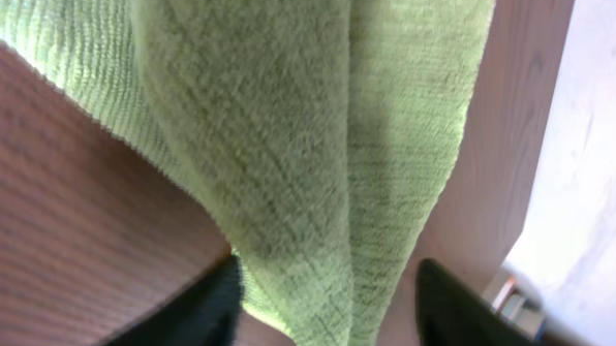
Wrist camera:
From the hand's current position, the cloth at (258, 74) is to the left.
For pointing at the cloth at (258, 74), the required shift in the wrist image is up.
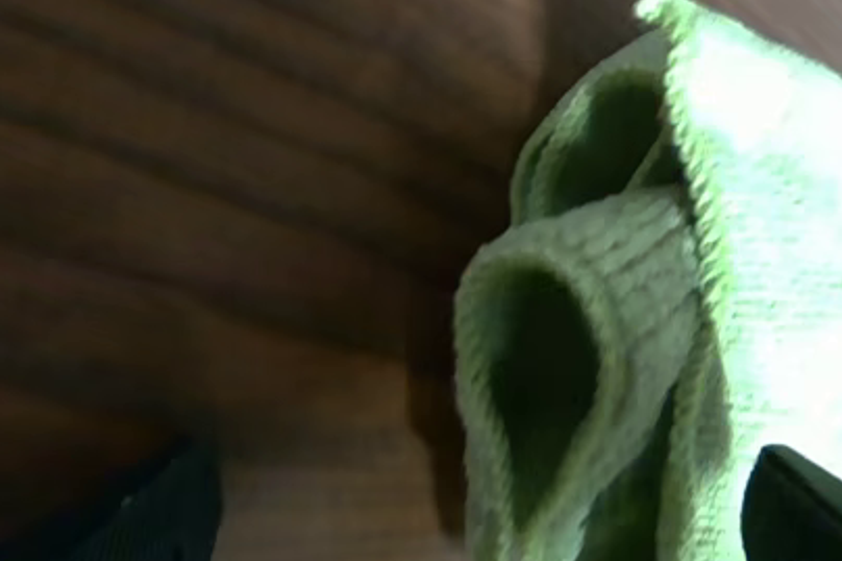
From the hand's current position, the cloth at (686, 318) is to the right.
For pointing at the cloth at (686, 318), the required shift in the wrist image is up.
